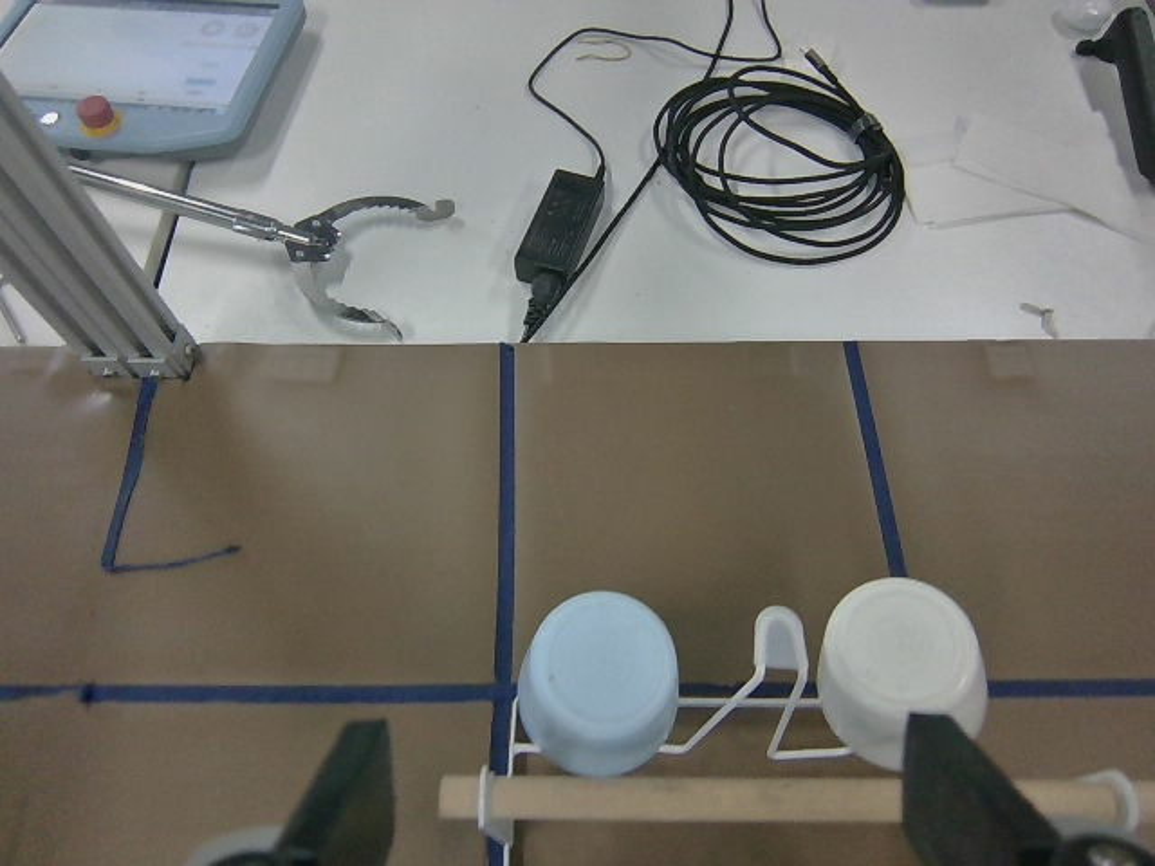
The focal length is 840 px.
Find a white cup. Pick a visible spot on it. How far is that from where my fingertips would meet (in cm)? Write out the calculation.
Where the fingertips would meet: at (642, 735), depth ~ 16.0 cm
White cup: at (600, 668), depth ~ 32.3 cm
Ahead = object depth - fingertip depth = 32.3 - 16.0 = 16.3 cm
Right of the fingertips ~ -0.5 cm
Down from the fingertips ~ 3.3 cm
Total distance = sqrt(ahead**2 + right**2 + down**2) = sqrt(16.3**2 + (-0.5)**2 + 3.3**2) = 16.6 cm
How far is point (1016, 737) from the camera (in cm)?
46.1
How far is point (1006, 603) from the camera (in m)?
0.498
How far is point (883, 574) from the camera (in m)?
0.507
